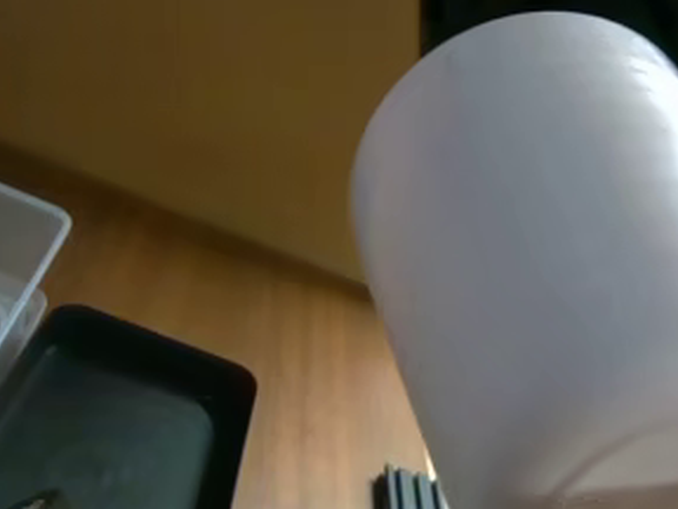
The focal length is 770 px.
<question>Camera distance of the spot at (x=507, y=441) in centimetres? No need to be exact. Write numbers in words.</question>
<answer>nine centimetres</answer>
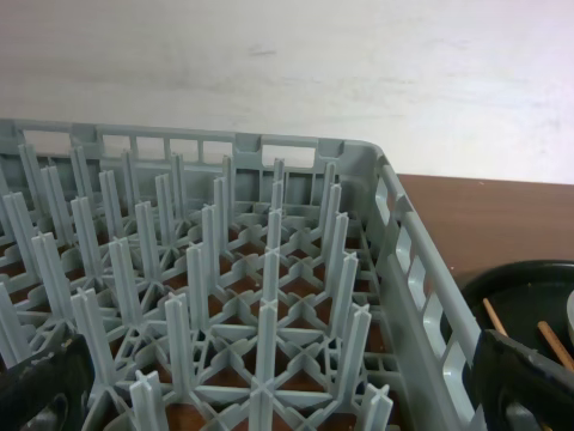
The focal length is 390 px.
<question>Camera distance of the spot at (x=499, y=386) in centimetres? No need to be exact. Write numbers in words.</question>
<answer>nine centimetres</answer>
